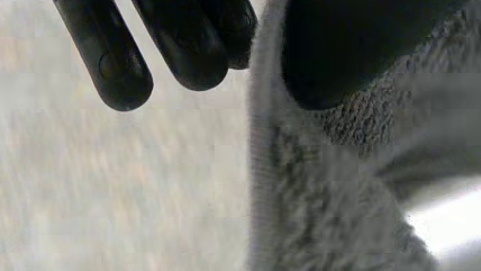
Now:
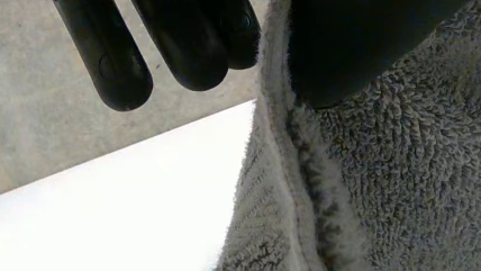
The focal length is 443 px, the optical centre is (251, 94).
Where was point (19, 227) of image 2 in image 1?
out of view
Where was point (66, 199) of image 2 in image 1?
out of view
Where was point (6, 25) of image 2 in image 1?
[53, 174]
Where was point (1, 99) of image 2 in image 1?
[39, 251]
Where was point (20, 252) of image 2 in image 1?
out of view
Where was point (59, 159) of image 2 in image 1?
out of view
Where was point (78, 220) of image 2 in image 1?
out of view
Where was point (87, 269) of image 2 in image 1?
out of view
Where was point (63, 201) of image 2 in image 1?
out of view
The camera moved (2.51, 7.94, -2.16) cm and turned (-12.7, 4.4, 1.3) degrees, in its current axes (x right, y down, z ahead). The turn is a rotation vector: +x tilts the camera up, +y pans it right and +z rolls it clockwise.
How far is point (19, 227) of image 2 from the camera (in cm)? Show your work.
Match in image 1: out of view, so can't triangulate
Depth by eye: about 50.1 cm
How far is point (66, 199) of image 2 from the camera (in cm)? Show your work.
Match in image 1: out of view, so can't triangulate
Depth by eye: about 53.8 cm
